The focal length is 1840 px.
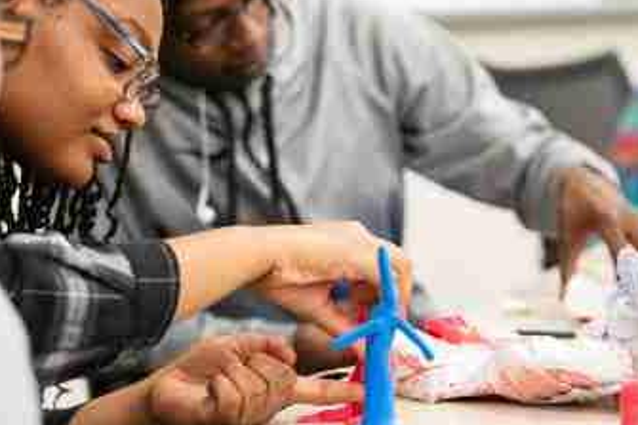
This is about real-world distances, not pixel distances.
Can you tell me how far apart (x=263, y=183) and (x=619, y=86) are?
1.18m

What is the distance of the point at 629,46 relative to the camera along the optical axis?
398 cm

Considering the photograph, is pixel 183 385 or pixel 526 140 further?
pixel 526 140

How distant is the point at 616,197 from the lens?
213 centimetres

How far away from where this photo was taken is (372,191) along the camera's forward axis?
236 centimetres

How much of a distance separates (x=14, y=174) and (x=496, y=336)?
47cm

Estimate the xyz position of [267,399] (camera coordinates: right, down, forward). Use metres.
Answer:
(-0.04, 0.14, 1.38)

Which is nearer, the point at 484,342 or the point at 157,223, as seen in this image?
the point at 484,342

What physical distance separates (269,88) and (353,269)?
805mm

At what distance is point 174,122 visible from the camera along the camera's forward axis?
7.35ft

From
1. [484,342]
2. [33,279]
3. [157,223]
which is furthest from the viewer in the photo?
[157,223]

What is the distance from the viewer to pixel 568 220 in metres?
2.15

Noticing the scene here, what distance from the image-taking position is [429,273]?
4.13 meters

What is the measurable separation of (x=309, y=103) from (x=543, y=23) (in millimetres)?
1771

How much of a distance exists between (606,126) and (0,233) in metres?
1.83

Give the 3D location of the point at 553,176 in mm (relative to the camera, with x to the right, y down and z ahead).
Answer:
(285, -44, 2235)

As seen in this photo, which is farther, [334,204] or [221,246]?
[334,204]

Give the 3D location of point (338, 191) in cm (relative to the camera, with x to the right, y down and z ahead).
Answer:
(2, -3, 233)

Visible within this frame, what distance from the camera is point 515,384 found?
1.42m

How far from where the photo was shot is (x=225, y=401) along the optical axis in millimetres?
1359

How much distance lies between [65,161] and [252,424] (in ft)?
0.85

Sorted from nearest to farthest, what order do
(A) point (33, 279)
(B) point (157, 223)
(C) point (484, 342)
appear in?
(A) point (33, 279)
(C) point (484, 342)
(B) point (157, 223)

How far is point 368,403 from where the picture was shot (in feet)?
4.27
